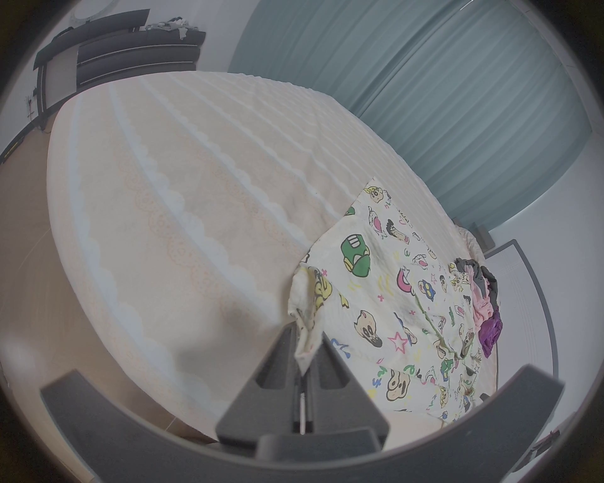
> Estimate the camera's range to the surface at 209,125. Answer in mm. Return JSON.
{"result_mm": 183}
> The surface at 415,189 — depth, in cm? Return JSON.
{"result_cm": 66.2}
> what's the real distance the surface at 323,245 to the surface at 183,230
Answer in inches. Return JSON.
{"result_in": 5.0}
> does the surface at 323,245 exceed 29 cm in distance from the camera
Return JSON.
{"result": false}
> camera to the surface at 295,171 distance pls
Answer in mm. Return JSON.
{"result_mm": 222}
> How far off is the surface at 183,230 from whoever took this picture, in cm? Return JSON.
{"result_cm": 10.8}
